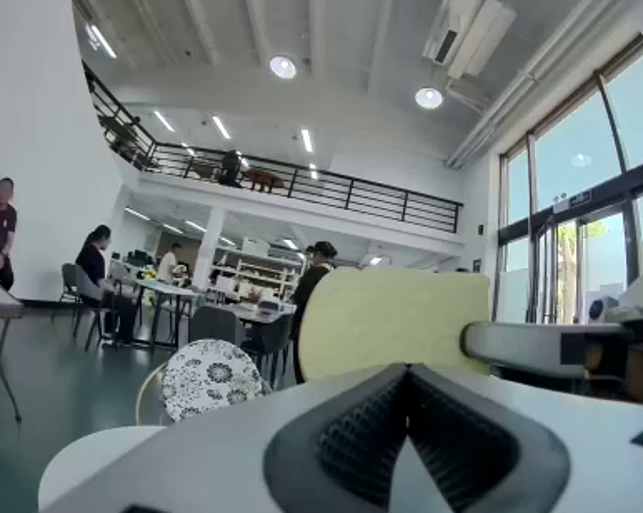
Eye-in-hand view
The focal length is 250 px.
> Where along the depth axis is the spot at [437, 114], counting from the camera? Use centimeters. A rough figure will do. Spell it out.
Four hundred seventy-one centimetres
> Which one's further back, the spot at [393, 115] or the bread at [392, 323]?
The spot at [393, 115]
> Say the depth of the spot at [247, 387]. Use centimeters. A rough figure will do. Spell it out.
One hundred four centimetres
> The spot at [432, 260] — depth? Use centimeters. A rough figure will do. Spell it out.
Five hundred forty-six centimetres
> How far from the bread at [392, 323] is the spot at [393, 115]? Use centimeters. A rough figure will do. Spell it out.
Six hundred seven centimetres
